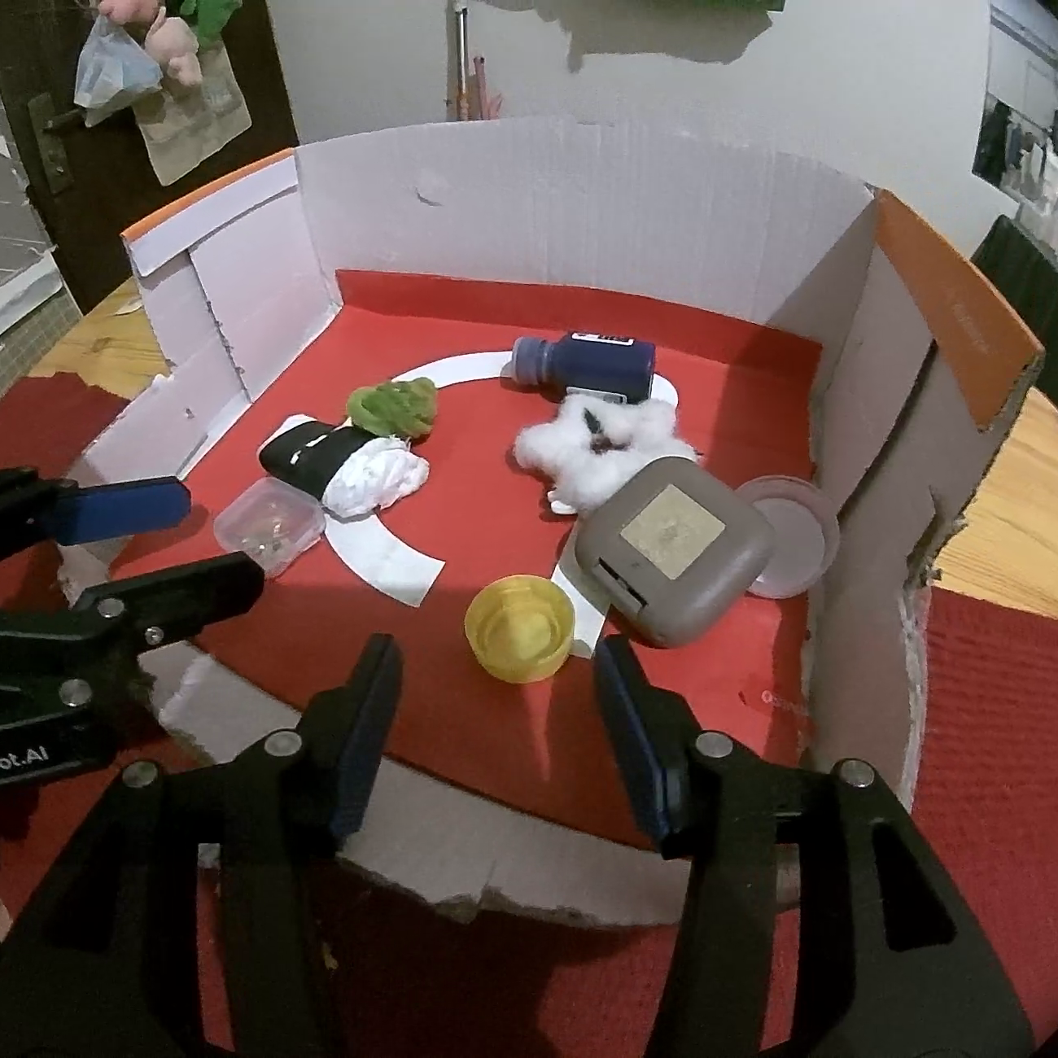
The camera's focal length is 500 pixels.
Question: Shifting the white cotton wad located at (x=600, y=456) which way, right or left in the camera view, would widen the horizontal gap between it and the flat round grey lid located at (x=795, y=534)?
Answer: left

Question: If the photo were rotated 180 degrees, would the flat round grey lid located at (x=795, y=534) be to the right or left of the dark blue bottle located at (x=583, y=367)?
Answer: left

